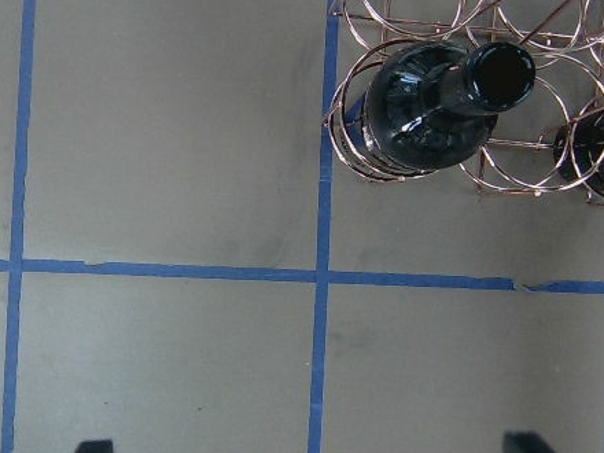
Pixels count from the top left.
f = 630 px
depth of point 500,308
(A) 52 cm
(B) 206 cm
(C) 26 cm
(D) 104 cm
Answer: A
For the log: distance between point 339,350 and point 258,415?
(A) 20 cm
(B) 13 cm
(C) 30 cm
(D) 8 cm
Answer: D
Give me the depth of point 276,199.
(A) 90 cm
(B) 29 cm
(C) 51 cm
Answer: C
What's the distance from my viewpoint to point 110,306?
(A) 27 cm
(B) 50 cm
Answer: B
